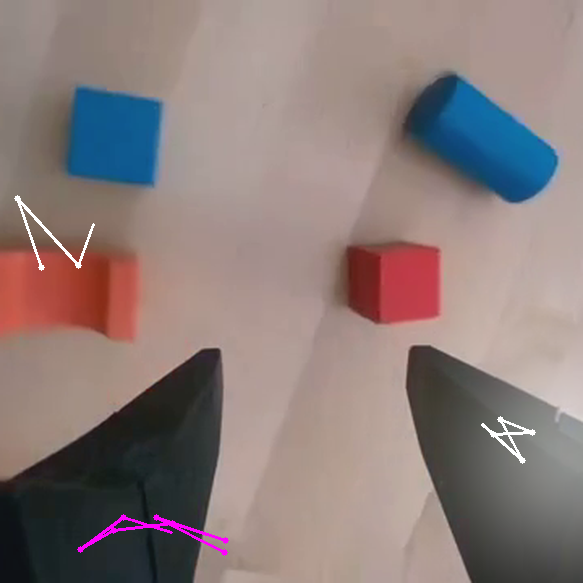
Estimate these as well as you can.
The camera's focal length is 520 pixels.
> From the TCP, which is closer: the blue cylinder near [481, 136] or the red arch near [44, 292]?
the red arch
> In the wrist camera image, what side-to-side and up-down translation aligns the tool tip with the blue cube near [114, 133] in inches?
2.5 inches left / 1.7 inches up
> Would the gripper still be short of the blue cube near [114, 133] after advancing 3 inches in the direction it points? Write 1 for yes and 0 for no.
1
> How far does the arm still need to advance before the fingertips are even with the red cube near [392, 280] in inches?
4.3 inches
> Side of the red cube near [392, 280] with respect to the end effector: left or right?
right
